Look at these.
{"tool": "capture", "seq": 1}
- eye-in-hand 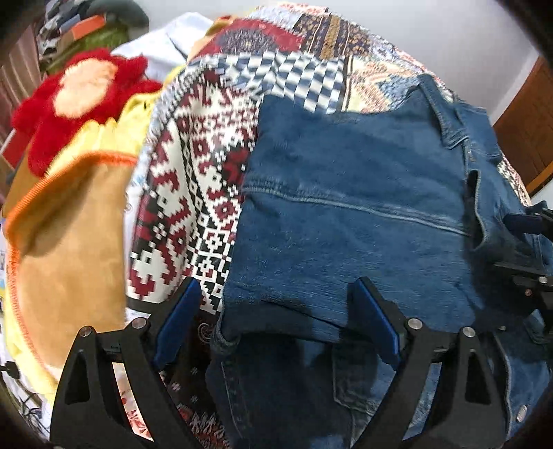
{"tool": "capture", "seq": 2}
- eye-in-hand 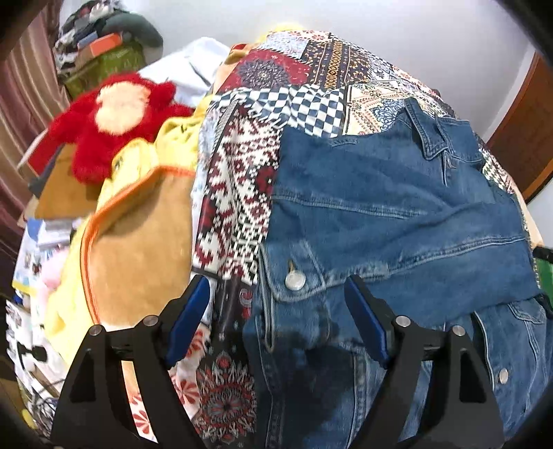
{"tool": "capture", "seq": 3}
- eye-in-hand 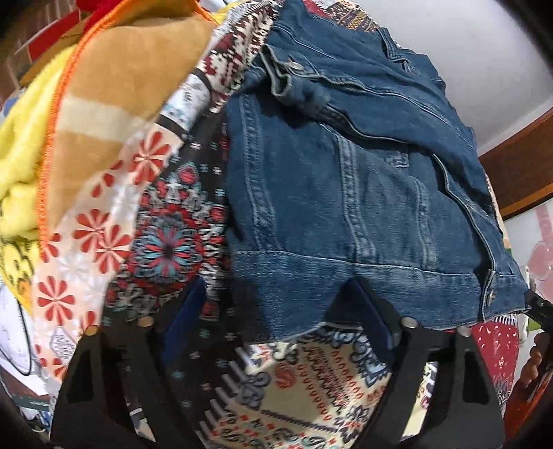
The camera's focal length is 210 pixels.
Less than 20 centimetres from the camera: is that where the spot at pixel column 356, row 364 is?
Yep.
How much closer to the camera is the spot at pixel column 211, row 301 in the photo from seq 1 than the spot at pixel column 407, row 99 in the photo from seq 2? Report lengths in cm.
11.3 centimetres.
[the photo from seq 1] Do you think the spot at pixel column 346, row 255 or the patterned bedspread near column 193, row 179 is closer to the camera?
The spot at pixel column 346, row 255.
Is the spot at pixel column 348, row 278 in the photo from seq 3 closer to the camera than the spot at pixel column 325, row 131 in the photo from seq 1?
Yep.
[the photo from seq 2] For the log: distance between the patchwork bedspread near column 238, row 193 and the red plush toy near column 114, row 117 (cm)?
28.9 centimetres.
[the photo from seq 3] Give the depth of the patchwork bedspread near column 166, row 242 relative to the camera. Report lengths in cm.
10.8 centimetres.
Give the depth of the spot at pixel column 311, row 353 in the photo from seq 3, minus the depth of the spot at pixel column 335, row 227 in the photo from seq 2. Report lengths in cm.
-9.5 centimetres.
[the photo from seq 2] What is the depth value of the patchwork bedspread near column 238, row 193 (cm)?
24.3 centimetres.
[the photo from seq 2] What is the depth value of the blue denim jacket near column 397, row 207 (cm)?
21.4 centimetres.
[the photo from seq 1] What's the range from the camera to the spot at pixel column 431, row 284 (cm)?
12.9 centimetres.
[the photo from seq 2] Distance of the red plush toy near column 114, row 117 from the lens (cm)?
25.9 centimetres.
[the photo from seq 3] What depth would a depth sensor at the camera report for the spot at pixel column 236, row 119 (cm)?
15.2 centimetres.
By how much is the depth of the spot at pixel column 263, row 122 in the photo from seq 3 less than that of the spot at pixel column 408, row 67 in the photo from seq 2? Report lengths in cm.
85.5 centimetres.
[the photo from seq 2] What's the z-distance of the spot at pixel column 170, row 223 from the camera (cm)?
16.6 centimetres.
